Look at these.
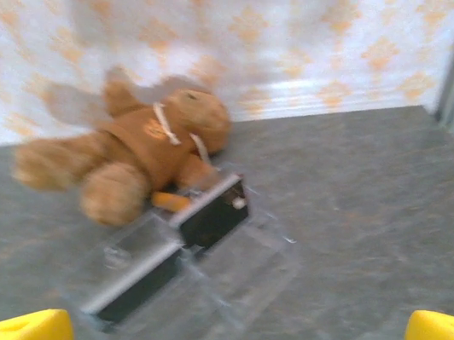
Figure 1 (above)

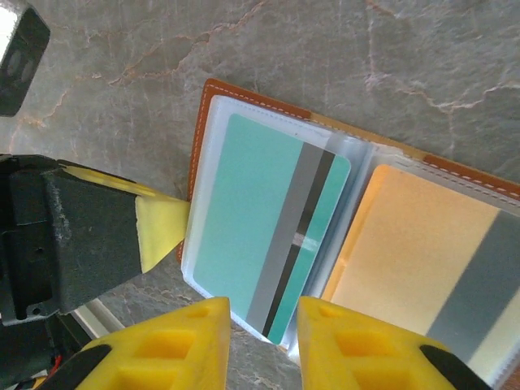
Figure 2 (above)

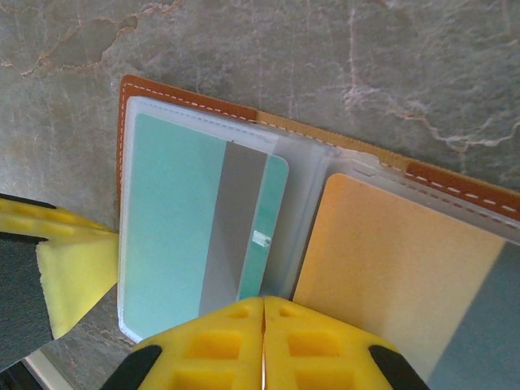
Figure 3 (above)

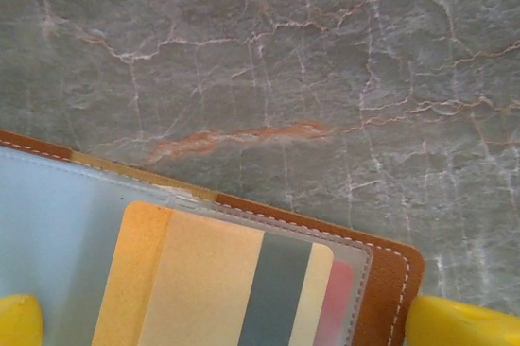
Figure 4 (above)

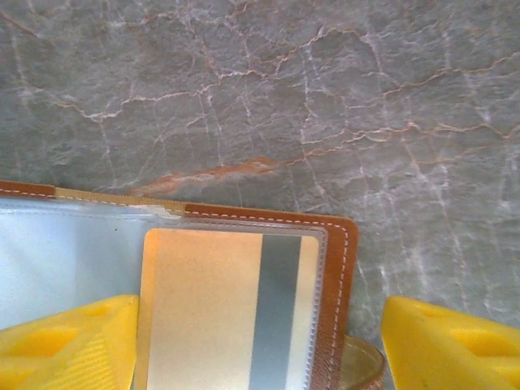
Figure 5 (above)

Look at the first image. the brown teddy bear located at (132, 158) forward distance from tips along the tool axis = 13in.
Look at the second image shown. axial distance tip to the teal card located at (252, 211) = 2in.
